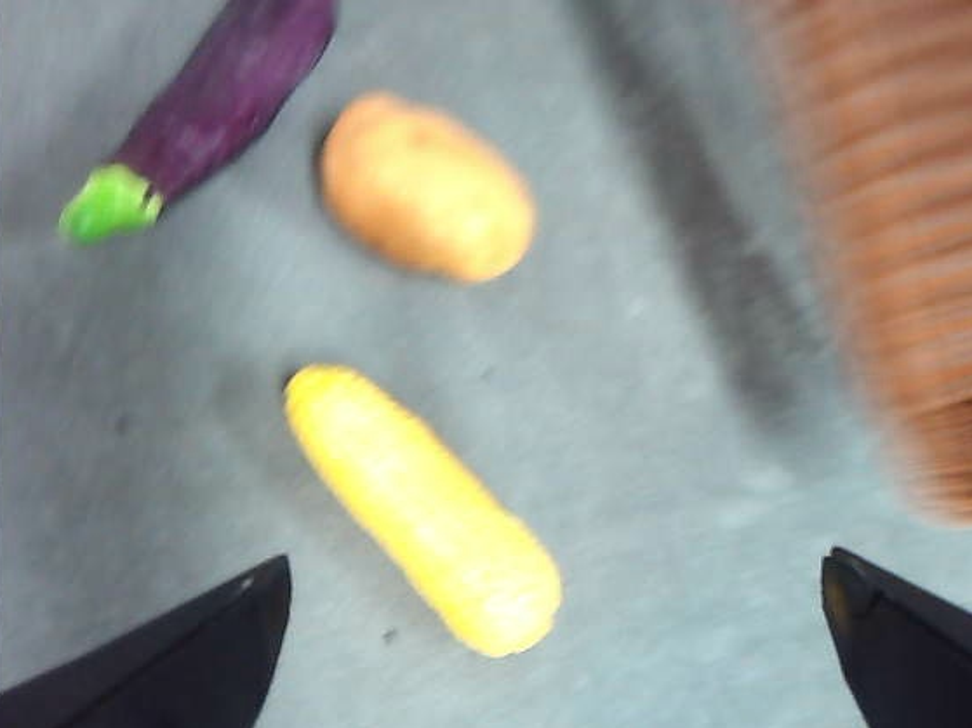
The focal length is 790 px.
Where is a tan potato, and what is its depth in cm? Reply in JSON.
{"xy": [426, 190], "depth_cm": 31.4}
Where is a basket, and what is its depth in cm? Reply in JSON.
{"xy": [964, 244], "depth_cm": 37.1}
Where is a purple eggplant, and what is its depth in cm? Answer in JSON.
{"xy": [218, 105], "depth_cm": 31.1}
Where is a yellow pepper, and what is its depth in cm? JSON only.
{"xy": [426, 508], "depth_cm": 28.8}
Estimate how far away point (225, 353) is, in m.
0.311
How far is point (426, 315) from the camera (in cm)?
35.5
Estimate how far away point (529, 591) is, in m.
0.293
